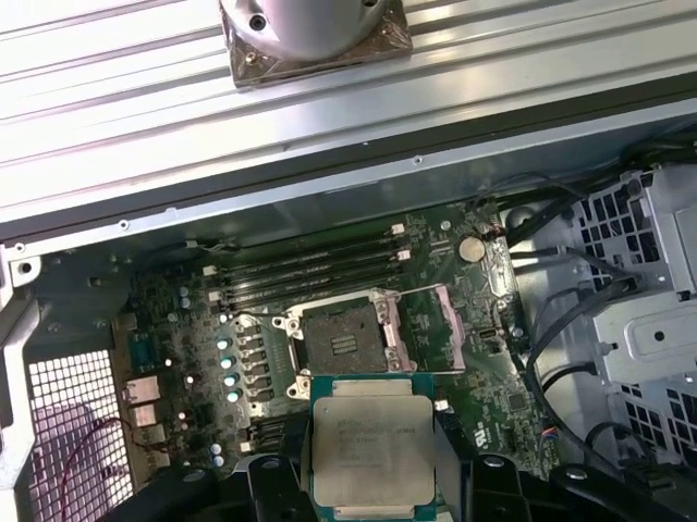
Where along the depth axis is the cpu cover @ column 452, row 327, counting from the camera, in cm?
Looking through the camera, the cpu cover @ column 452, row 327 is about 33.4 cm away.
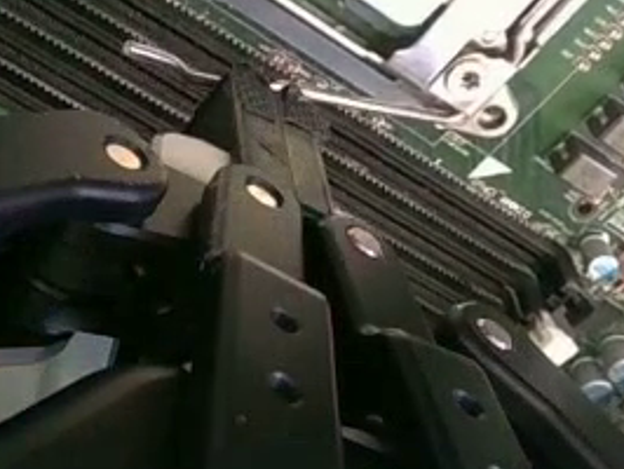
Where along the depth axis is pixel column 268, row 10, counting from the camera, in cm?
Looking through the camera, pixel column 268, row 10 is about 17.2 cm away.
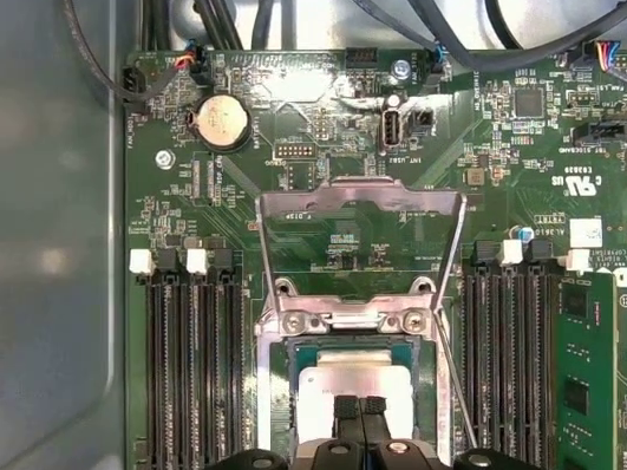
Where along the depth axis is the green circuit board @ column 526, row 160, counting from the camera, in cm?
Looking through the camera, the green circuit board @ column 526, row 160 is about 18.4 cm away.
